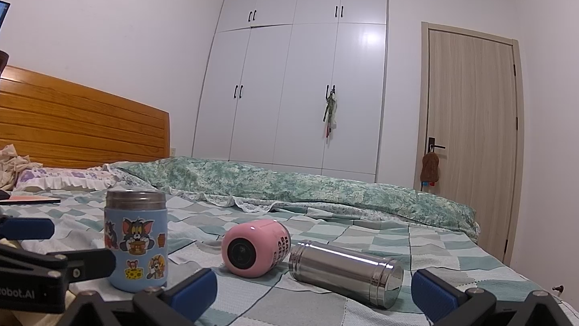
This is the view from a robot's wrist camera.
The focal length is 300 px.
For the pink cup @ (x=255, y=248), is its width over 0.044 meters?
Yes

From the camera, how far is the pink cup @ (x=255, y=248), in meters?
Close to 0.407 meters.

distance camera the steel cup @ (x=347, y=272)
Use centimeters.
About 37.0 centimeters from the camera.

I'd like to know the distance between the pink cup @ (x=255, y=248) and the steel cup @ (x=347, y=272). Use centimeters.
I'd say 13.1 centimeters.

